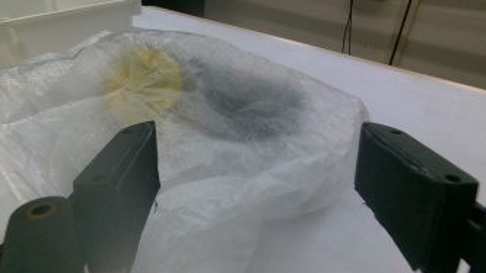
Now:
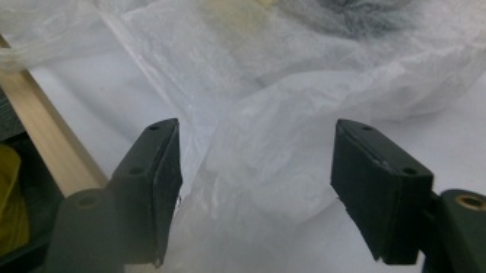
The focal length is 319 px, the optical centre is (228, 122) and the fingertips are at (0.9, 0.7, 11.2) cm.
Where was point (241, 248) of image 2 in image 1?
out of view
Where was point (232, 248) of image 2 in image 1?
out of view
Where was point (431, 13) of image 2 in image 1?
[302, 121]
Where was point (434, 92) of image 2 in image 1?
[316, 193]
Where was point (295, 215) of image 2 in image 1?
out of view
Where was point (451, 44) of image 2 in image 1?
[319, 151]
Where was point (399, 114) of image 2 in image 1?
[290, 214]
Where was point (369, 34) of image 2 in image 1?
[254, 139]
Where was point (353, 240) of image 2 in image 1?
out of view
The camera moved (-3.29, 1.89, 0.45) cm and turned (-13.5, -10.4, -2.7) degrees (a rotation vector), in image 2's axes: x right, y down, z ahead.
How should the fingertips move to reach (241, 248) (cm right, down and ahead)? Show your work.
In image 1: out of view, so can't triangulate
Depth by eye ≈ 14.6 cm
Right of the camera = (x − centre x) × depth ÷ focal length = (241 − 228) × 14.6 ÷ 319 = 0.6 cm
Down from the camera = (y − centre y) × depth ÷ focal length = (248 − 122) × 14.6 ÷ 319 = 5.8 cm
From the fingertips = (right, down, depth) − fingertips = (0.6, 5.8, 14.6) − (0.9, 0.7, 11.2) = (-0.3, 5.1, 3.4) cm
Between the fingers? no
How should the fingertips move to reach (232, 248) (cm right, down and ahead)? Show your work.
In image 1: out of view, so can't triangulate
Depth by eye ≈ 14.5 cm
Right of the camera = (x − centre x) × depth ÷ focal length = (232 − 228) × 14.5 ÷ 319 = 0.2 cm
Down from the camera = (y − centre y) × depth ÷ focal length = (248 − 122) × 14.5 ÷ 319 = 5.7 cm
From the fingertips = (right, down, depth) − fingertips = (0.2, 5.7, 14.5) − (0.9, 0.7, 11.2) = (-0.7, 5.0, 3.3) cm
Between the fingers? no
